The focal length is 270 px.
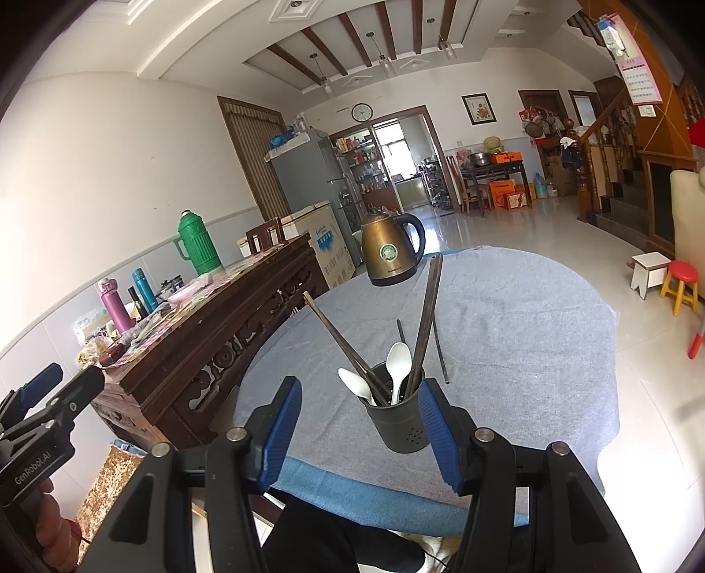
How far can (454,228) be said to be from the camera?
3.396 m

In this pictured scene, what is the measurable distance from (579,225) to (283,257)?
310.4cm

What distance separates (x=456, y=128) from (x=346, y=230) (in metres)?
2.902

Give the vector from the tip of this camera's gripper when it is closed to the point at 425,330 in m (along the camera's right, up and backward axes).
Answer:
(0.072, 0.016, -0.156)

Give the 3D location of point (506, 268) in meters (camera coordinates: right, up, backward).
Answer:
(0.403, 0.115, -0.645)

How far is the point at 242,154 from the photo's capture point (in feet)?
7.793

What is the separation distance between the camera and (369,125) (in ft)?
12.861

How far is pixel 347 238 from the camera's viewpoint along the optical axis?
3043 mm

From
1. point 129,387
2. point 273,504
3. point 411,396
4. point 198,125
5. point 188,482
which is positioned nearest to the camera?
point 188,482

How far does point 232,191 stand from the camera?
218.0cm

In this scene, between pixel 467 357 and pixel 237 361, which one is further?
pixel 237 361

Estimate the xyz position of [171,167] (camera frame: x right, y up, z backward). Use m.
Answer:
(-1.404, 1.087, -1.478)

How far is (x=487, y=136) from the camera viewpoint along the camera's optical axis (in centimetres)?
355.7

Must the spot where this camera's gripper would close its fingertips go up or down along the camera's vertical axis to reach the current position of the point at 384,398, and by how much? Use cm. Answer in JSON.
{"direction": "down", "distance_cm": 7.0}

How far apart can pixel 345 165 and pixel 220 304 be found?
3.971m

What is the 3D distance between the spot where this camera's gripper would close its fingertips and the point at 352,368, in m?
0.394

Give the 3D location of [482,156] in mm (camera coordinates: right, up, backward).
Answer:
(1795, 2212, -3130)

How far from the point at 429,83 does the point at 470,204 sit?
2321 mm

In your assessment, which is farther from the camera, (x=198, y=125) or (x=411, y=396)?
(x=198, y=125)

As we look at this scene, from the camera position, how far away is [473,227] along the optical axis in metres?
3.231

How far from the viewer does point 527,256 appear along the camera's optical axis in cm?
65.8

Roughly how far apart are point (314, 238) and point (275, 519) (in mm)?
1979

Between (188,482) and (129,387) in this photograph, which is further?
(129,387)

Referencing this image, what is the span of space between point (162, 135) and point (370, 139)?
3.721 metres

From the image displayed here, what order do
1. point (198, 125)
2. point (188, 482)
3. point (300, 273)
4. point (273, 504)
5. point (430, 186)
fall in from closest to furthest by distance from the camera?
point (188, 482), point (273, 504), point (300, 273), point (198, 125), point (430, 186)

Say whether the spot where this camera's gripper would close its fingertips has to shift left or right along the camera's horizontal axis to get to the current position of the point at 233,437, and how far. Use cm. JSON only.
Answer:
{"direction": "left", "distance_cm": 4.0}

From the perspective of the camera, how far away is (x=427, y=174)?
4410 millimetres
